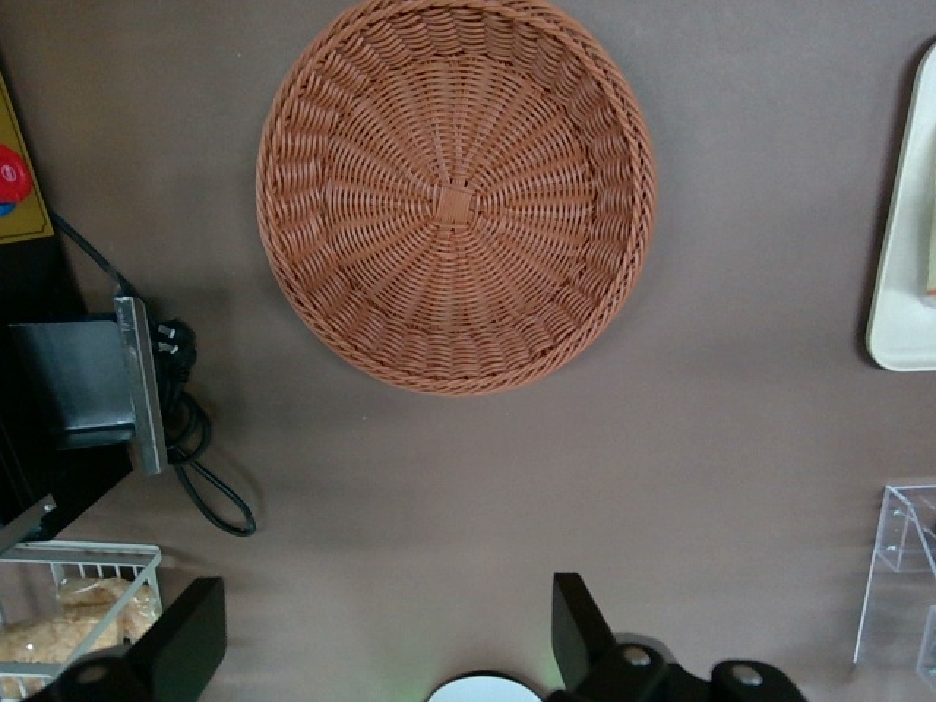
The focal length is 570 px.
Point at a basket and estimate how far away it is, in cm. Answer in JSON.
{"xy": [457, 161], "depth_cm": 44.3}
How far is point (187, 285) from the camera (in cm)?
49.9
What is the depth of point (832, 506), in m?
0.546
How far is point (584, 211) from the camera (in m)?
0.448
